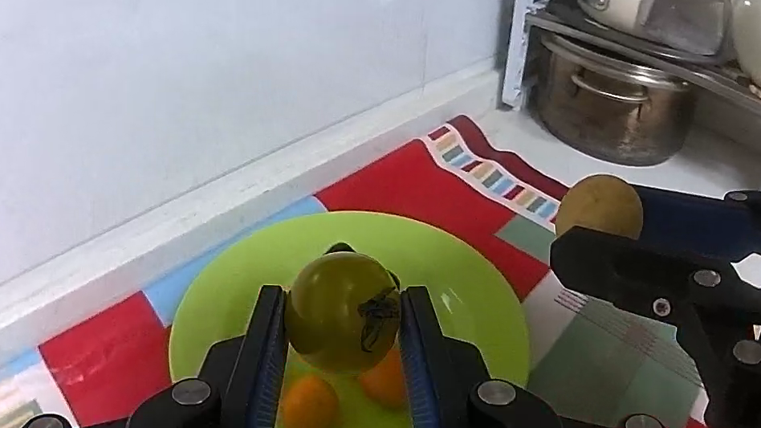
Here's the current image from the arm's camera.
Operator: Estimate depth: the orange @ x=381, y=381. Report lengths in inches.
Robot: 9.4 inches or so.
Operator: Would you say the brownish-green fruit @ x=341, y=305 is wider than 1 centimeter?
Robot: Yes.
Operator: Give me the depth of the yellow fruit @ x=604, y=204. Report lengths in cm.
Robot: Estimated at 12.9 centimeters.
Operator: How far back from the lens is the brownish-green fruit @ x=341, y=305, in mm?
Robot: The camera is 103 millimeters from the brownish-green fruit @ x=341, y=305.
